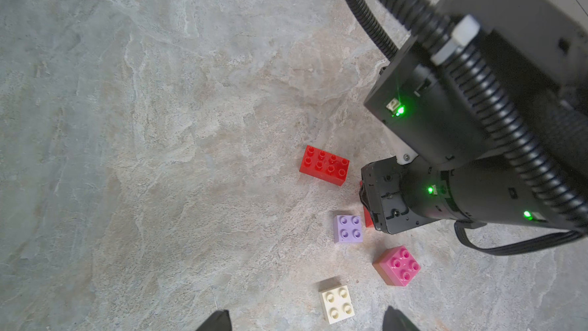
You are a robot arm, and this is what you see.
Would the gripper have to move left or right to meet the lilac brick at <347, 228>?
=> Right for the lilac brick at <347, 228>.
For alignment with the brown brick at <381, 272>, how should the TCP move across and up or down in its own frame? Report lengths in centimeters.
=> The gripper should go 9.0 centimeters right and 11.7 centimeters down.
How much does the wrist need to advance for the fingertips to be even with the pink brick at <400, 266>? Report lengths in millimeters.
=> Looks like 123 millimeters.
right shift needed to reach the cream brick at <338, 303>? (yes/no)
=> Yes
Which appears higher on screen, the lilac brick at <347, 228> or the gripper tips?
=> In the picture, the lilac brick at <347, 228> appears higher than the gripper tips.
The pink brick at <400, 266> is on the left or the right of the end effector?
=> Right, no doubt.
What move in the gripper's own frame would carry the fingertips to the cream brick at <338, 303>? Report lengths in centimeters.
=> In the gripper's own frame, the offset from the fingertips to the cream brick at <338, 303> is 3.4 centimeters right, 12.7 centimeters down and 10.5 centimeters forward.
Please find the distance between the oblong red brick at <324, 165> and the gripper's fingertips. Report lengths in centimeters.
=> Around 21.4 centimeters, I'd say.
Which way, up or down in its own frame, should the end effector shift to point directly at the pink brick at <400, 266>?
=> To aim directly at the pink brick at <400, 266>, the end effector must shift, in its own frame, down.
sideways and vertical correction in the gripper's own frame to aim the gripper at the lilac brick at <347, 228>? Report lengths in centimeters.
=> Move 4.8 centimeters right and 7.3 centimeters down.
